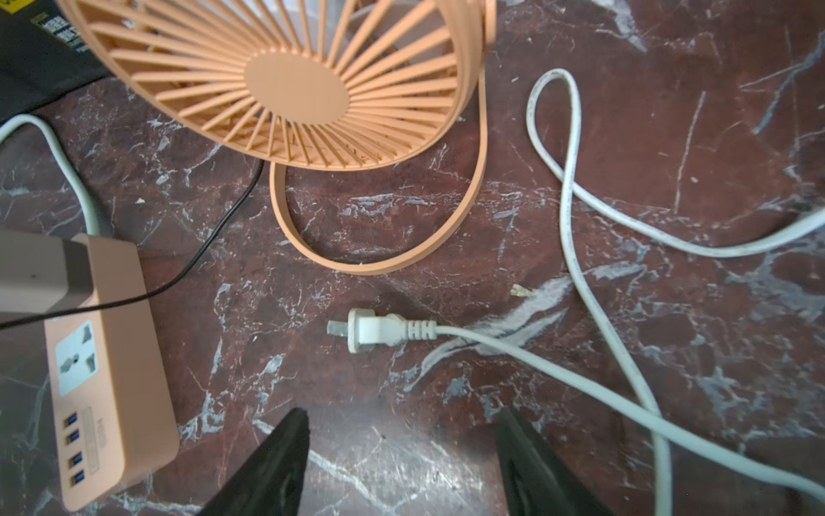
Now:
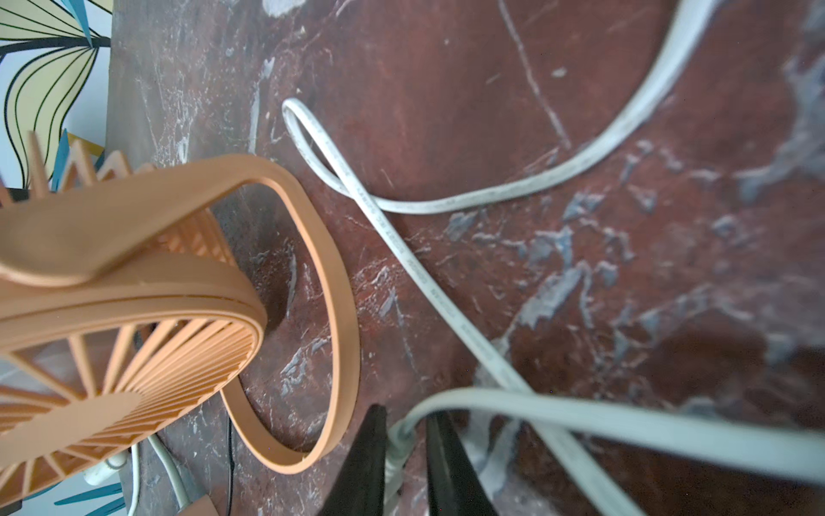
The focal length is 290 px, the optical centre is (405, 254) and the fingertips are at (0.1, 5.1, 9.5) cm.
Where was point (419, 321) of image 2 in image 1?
[523, 236]
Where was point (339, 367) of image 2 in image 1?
[450, 226]
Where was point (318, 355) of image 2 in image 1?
[409, 209]
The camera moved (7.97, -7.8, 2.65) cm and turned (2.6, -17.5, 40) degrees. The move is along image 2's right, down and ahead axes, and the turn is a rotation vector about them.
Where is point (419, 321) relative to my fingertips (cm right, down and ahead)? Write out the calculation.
Same point in image 1: (523, 236)
Lens distortion: small
Without the rotation = (523, 236) rotated by (-2.6, 17.5, -40) degrees = (590, 129)
Shift in y = 129 − 321 = -192 px
Pixels from centre = 129 − 254 = -125 px
Depth = (focal length × move down − pixels from centre × move ahead) / shift = (290 × (-7.8) − (-125) × 2.65) / (-192) = (-2262 − (-331.25)) / (-192) = -1930.75 / (-192) = 10.1 cm
Right of the camera = (x − centre x) × depth / focal length = (419 − 405) × 10.1 / 290 = 0.5 cm
Down from the camera = (y − centre y) × depth / focal length = (321 − 254) × 10.1 / 290 = 2.3 cm
From the fingertips = (right, down, depth) − fingertips = (0.5, 2.3, 10.1) − (0.1, 5.1, 9.5) = (0.4, -2.8, 0.6) cm
Between the fingers? no
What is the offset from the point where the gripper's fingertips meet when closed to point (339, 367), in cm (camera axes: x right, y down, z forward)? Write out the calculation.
Same point in image 1: (450, 226)
Lens distortion: small
Without the rotation = (450, 226) rotated by (-2.6, 17.5, -40) degrees = (512, 181)
Shift in y = 181 − 367 = -186 px
Pixels from centre = 181 − 254 = -73 px
Depth = (focal length × move down − pixels from centre × move ahead) / shift = (290 × (-7.8) − (-73) × 2.65) / (-186) = (-2262 − (-193.45)) / (-186) = -2068.55 / (-186) = 11.1 cm
Right of the camera ≈ -2.5 cm
Down from the camera ≈ 4.0 cm
From the fingertips = (right, down, depth) − fingertips = (-2.5, 4.0, 11.1) − (0.1, 5.1, 9.5) = (-2.6, -1.1, 1.6) cm
Between the fingers? no
